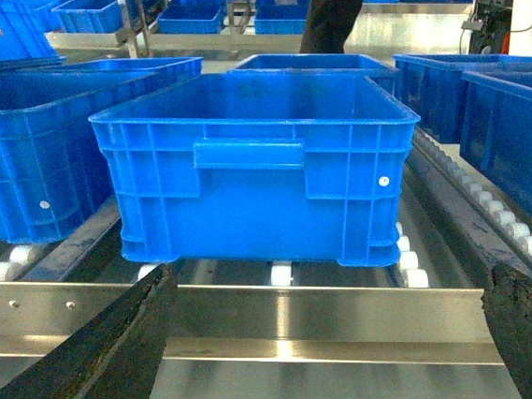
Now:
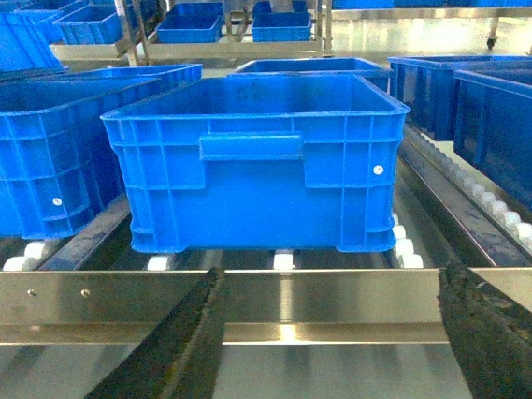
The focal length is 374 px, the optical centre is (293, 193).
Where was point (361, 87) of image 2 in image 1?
[366, 89]
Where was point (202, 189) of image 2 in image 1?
[196, 198]
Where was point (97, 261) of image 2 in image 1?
[85, 270]
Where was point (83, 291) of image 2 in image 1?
[68, 304]
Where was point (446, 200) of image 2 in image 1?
[452, 210]
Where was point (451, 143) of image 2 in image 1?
[457, 146]
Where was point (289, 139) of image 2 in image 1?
[290, 147]
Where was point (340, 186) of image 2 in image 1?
[343, 198]
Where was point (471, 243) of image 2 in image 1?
[479, 259]
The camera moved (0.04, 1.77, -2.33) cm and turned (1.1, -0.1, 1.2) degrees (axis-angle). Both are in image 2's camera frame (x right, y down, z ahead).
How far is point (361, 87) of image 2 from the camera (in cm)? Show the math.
In image 1: (366, 89)
Lens distortion: small
With the camera's turn undone = (366, 89) rotated by (-1.1, 0.1, -1.2) degrees = (364, 95)
Shift in y = 95 - 87 = 8 px, too small to triangulate
Depth by eye ≈ 63.9 cm
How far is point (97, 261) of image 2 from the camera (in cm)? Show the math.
In image 1: (85, 270)
Lens distortion: small
With the camera's turn undone = (85, 270) rotated by (-1.1, 0.1, -1.2) degrees = (87, 282)
Shift in y = 282 - 261 = 21 px
Pixels from centre = 282 - 193 = 89 px
Depth = (focal length * move down - pixels from centre * move ahead) / shift = (374 * 1.77 - 89 * (-2.33)) / 21 = (661.98 - (-207.37)) / 21 = 869.35 / 21 = 41.4 cm
